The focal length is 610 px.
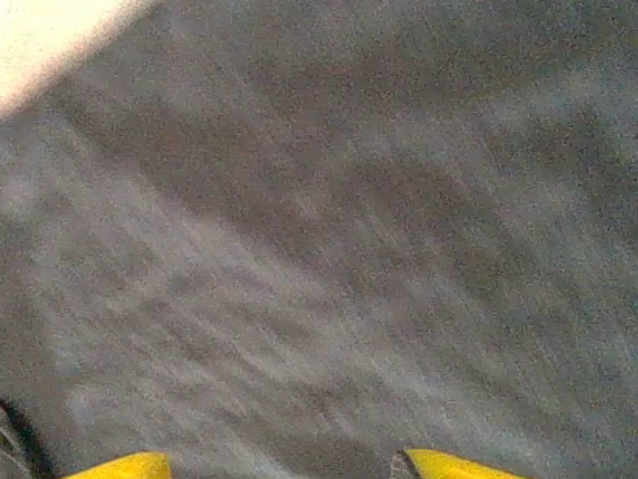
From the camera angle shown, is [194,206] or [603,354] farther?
[194,206]

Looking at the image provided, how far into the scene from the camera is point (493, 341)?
19.6 cm

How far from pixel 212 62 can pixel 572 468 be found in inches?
7.11

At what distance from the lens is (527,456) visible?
0.663 feet

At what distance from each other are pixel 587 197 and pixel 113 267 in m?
0.203

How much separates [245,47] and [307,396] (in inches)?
5.28

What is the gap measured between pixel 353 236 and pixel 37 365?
0.764 feet

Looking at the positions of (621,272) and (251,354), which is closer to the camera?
(621,272)

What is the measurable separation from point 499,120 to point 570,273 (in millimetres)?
48

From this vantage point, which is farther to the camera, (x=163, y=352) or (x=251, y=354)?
(x=163, y=352)

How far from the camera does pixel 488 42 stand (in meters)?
0.170

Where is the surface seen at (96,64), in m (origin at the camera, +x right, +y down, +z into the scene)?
(-0.092, -0.072, 0.245)

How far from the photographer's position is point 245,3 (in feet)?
0.666

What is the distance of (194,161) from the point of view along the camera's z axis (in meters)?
0.234

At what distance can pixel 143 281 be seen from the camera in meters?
0.271

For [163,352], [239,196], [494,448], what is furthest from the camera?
[163,352]

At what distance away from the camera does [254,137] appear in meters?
0.217

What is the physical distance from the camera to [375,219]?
0.203 metres

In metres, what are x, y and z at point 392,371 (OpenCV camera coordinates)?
(0.026, 0.047, 0.218)

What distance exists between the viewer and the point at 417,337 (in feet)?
0.685

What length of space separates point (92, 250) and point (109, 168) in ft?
0.153

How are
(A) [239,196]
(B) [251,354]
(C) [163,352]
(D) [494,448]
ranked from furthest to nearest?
(C) [163,352] > (B) [251,354] > (A) [239,196] > (D) [494,448]

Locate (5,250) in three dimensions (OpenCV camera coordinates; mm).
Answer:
(-174, 6, 323)
